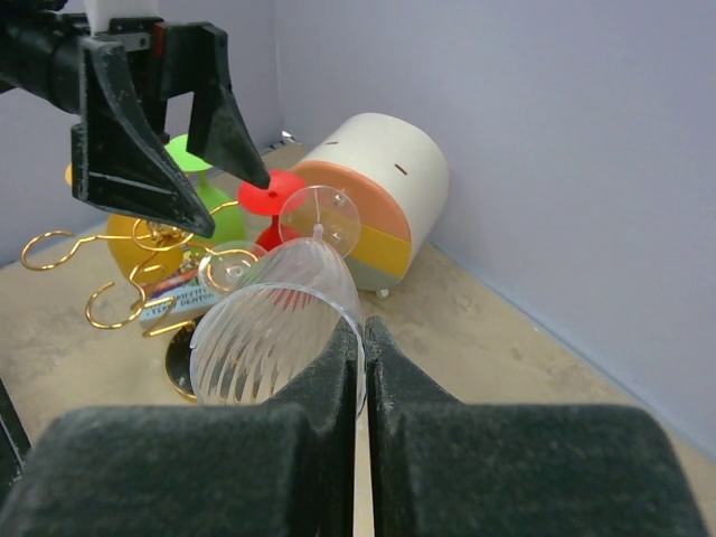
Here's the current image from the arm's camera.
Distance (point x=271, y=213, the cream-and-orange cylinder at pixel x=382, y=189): 0.186 m.
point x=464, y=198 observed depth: 0.774 m.
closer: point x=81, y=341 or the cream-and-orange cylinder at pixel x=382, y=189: The cream-and-orange cylinder at pixel x=382, y=189.
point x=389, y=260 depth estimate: 0.674 m.
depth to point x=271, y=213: 0.467 m.
